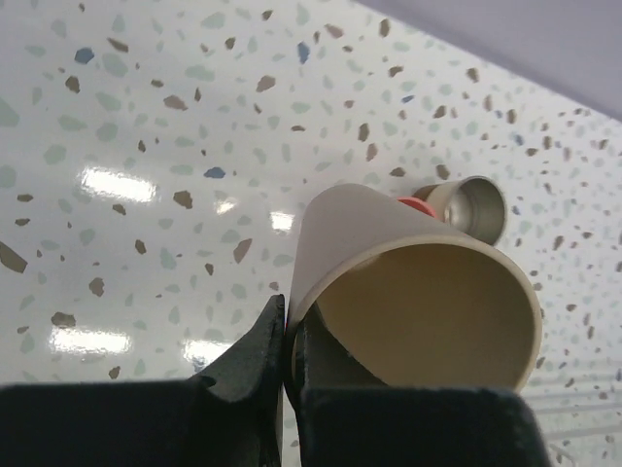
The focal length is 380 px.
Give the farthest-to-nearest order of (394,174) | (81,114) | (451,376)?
(394,174)
(81,114)
(451,376)

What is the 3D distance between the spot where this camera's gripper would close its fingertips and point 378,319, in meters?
0.063

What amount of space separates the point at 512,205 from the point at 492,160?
0.068 metres

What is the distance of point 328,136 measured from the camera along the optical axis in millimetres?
402

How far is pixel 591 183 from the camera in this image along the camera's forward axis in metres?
0.543

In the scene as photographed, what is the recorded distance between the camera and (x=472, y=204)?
16.56 inches

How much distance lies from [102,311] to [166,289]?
57 millimetres

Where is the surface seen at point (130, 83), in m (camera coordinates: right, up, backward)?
(-0.167, 0.137, -0.336)

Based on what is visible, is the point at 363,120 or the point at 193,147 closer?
the point at 193,147

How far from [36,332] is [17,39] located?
0.243m

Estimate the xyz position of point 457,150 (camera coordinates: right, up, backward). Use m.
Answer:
(0.170, 0.105, -0.459)

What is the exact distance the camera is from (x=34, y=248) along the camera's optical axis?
1.045 ft

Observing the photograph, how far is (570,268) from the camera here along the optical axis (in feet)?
1.767

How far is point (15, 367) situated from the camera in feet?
1.046

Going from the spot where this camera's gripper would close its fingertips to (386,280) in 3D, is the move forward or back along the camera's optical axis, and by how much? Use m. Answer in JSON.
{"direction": "forward", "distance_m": 0.066}

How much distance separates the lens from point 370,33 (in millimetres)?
412

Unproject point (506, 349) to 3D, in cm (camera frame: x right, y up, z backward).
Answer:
(6.9, -4.1, -13.7)

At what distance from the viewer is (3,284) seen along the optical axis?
312mm

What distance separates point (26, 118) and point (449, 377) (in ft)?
1.211

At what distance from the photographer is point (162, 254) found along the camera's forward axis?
1.159 ft

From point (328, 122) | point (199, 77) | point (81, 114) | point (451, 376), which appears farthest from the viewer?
point (328, 122)

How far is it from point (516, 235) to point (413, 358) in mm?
405

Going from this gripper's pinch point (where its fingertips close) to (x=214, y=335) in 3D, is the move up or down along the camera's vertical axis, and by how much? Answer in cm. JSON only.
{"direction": "down", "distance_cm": 7.3}

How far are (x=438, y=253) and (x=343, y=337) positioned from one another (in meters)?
0.061

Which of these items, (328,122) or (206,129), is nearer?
(206,129)

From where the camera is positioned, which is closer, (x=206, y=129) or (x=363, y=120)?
(x=206, y=129)

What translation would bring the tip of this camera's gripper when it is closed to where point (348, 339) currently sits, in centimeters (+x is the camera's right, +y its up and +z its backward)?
(2.3, -2.5, -3.5)
